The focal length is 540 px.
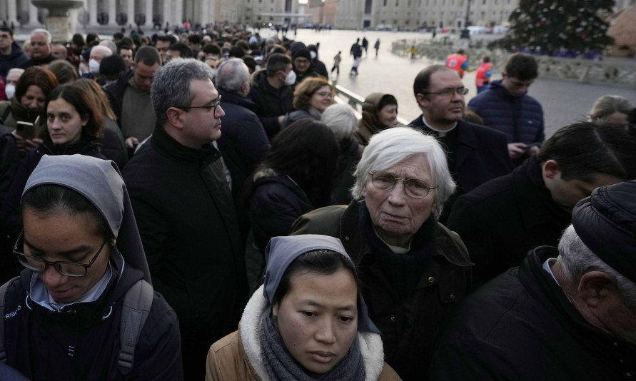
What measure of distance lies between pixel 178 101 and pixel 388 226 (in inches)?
51.8

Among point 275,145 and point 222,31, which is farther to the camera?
point 222,31

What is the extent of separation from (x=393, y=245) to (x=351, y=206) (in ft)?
0.76

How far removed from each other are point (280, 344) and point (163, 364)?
1.37 feet

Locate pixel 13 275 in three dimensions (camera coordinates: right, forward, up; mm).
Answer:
(-1791, 3170, -501)

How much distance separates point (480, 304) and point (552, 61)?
88.7ft

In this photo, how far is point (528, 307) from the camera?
5.06 ft

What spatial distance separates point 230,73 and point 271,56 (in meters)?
1.61

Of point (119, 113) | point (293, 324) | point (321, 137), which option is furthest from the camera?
point (119, 113)

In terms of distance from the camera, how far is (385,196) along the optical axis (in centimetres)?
209

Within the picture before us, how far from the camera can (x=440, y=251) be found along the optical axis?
6.74ft

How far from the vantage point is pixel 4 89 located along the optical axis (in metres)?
5.85

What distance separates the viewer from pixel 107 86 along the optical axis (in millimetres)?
5012

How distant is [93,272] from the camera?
5.52 ft

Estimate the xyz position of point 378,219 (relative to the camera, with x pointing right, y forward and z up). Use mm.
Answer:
(235, 2090, -112)

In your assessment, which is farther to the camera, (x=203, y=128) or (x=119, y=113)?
(x=119, y=113)

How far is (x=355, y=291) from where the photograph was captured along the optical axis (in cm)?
167

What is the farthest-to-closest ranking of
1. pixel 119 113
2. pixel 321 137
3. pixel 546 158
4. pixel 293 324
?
pixel 119 113 > pixel 321 137 > pixel 546 158 > pixel 293 324

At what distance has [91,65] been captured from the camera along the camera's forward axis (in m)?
6.92

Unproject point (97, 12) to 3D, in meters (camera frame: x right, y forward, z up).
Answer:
(-25.51, 62.38, 20.60)

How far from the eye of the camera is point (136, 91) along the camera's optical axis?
488 cm

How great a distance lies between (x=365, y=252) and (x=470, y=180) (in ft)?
5.16

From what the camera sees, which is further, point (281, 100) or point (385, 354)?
point (281, 100)
